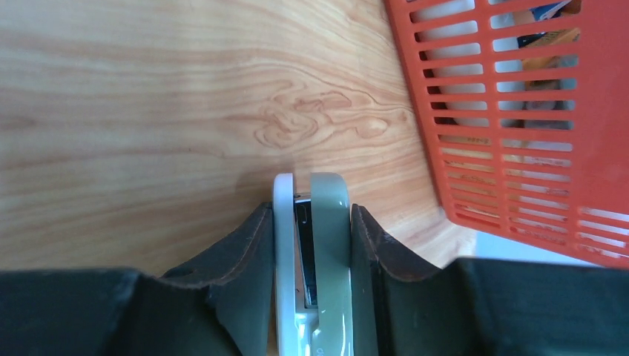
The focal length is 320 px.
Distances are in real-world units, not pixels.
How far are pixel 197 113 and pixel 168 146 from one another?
1.8 cm

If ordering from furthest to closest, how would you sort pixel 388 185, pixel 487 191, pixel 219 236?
pixel 487 191 > pixel 388 185 > pixel 219 236

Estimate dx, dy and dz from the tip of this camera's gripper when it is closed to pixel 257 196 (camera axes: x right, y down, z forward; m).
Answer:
(-0.020, -0.008, 0.003)

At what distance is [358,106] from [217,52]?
0.109m

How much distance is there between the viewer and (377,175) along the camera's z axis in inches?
9.47

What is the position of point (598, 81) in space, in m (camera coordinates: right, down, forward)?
(0.161, -0.053, 0.177)

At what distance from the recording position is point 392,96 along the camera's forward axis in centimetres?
25.0

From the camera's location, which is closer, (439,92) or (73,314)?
(73,314)

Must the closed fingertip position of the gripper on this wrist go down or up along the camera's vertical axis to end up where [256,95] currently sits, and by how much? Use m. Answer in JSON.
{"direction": "up", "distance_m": 0.056}

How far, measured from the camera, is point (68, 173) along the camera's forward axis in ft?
0.313

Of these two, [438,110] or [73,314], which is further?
[438,110]

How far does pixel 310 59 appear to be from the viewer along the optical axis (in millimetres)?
175

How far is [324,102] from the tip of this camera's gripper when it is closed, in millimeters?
72

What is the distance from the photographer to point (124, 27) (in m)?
0.104

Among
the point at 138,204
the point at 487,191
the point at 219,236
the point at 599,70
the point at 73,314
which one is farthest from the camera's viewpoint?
the point at 487,191

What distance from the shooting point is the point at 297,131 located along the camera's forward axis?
170mm

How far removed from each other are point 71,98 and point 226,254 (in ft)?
0.219

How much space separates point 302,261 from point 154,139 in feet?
0.245

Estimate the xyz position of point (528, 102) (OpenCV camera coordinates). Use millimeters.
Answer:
(150, -51, 217)

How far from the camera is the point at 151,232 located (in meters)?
0.116

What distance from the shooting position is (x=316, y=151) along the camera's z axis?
184 mm

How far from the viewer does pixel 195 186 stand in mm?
128

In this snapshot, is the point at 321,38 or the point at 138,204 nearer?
the point at 138,204

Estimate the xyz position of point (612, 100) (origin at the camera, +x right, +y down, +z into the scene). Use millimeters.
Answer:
(171, -43, 180)

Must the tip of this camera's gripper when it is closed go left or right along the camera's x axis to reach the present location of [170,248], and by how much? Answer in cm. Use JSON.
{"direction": "left", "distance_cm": 4.8}

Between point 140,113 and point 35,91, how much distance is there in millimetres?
28

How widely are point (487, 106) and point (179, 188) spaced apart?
213mm
